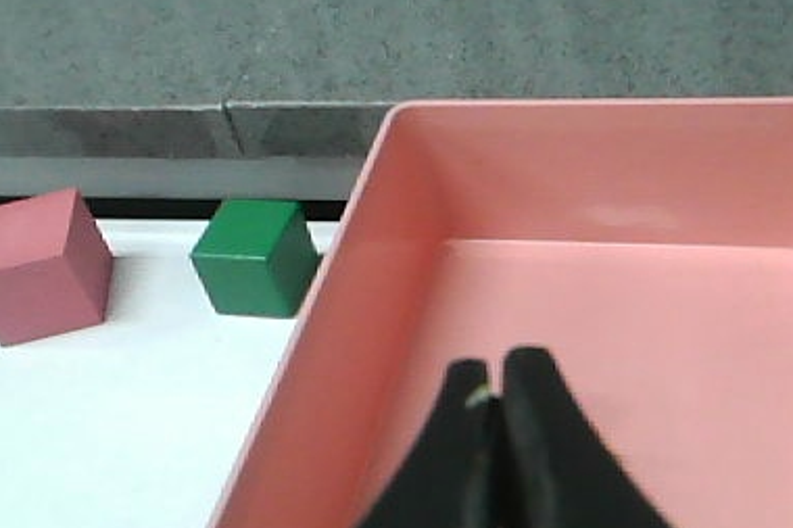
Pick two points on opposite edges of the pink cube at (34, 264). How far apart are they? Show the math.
Real size ≈ 8.2 cm
Opposite edges: (19, 202), (52, 335)
Size in the image = √((52 − 19)² + (335 − 202)²) = 137 px
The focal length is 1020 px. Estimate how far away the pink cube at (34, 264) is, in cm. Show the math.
Depth = focal length × real size / size in the image = 1020 × 8.2 / 137 = 61.1 cm
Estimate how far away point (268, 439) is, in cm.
41.0
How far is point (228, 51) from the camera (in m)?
0.649
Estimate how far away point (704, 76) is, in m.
0.565
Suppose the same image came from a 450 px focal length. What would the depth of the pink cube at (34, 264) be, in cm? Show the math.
Depth = focal length × real size / size in the image = 450 × 8.2 / 137 = 26.9 cm
